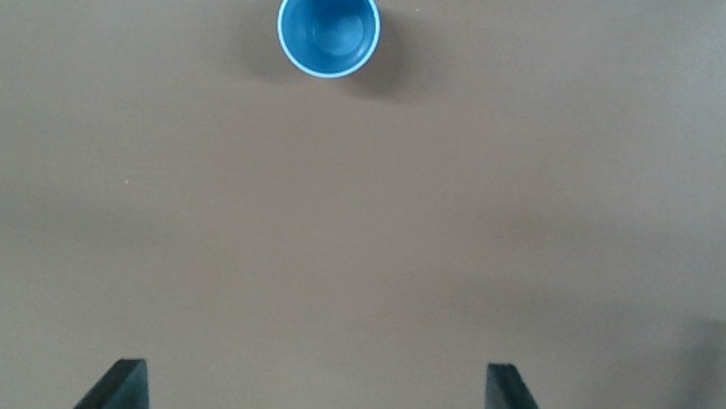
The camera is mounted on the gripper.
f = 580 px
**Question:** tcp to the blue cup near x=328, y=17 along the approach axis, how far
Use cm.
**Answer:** 39.5 centimeters

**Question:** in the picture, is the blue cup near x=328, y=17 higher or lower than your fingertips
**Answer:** higher

